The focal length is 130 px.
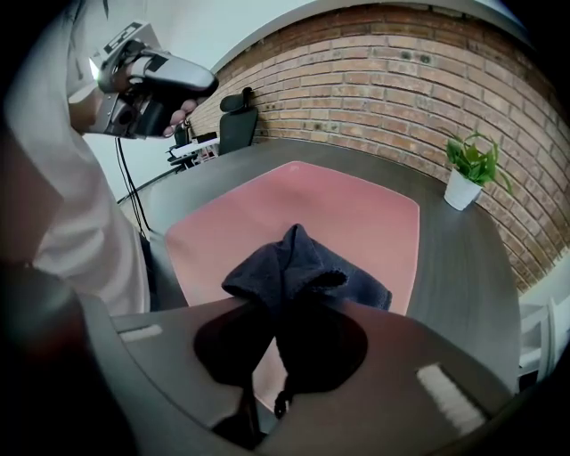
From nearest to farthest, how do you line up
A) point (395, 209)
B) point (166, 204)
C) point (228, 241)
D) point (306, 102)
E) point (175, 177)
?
point (228, 241)
point (395, 209)
point (166, 204)
point (175, 177)
point (306, 102)

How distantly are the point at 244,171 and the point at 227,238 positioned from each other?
0.293 meters

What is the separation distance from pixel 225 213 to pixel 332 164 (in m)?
0.373

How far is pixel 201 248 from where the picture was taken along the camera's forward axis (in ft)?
0.673

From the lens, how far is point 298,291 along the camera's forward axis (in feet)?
0.300

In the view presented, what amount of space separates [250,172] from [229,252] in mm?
304

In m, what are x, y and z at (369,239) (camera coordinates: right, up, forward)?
(0.136, -0.028, 0.193)

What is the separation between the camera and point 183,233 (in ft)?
0.759

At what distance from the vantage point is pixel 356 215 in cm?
23.4

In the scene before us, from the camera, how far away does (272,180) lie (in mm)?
357

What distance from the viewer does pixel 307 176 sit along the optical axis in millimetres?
358

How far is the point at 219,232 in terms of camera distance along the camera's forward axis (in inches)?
9.02

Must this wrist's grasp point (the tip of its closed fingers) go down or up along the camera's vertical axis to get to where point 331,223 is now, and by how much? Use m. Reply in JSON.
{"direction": "up", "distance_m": 0.050}

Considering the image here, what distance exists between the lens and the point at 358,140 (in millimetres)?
519

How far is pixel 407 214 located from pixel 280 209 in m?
0.272

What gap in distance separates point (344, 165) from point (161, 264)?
55.1cm

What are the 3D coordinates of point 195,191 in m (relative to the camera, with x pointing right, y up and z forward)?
(-0.269, 0.089, 0.357)

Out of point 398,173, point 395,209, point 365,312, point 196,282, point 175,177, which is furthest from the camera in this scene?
point 175,177

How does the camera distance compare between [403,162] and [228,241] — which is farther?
[403,162]

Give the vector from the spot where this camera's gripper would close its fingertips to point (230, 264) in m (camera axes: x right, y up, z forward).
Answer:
(-0.072, -0.009, 0.075)

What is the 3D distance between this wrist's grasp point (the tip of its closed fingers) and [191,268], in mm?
154

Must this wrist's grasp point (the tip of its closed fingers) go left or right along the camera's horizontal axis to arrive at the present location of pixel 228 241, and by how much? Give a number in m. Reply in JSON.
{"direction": "left", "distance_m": 0.086}

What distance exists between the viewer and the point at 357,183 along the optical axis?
12.67 inches

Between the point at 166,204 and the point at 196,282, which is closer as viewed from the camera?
the point at 196,282

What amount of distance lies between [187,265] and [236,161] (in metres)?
0.475

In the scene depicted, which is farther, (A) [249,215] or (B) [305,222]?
(A) [249,215]

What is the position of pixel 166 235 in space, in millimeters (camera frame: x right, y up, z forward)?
(-250, -30, 231)
